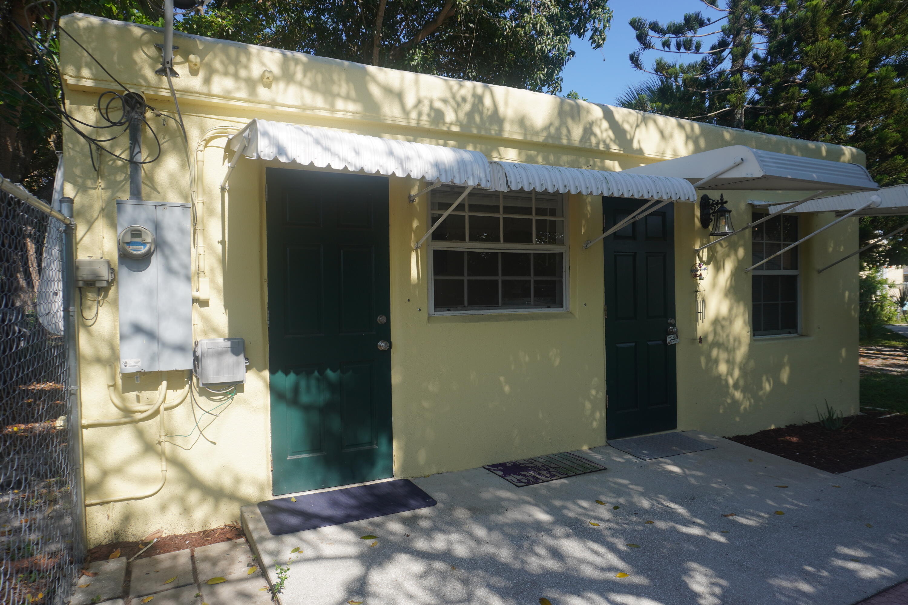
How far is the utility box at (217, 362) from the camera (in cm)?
351.9
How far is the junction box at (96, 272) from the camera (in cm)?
322.7
